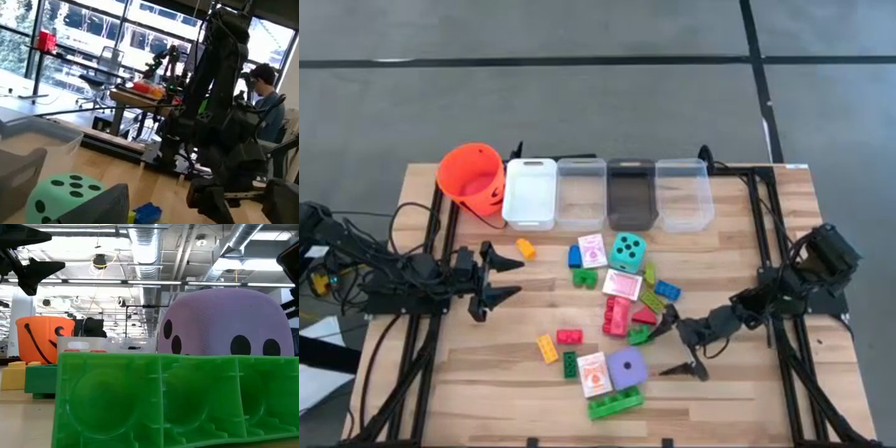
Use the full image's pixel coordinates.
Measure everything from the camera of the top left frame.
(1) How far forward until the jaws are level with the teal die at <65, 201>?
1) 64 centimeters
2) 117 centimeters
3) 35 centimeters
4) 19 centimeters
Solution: 4) 19 centimeters
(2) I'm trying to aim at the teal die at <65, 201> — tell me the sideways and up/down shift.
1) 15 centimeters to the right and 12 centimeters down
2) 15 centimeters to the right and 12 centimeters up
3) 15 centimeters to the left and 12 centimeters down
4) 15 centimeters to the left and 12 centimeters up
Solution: 3) 15 centimeters to the left and 12 centimeters down
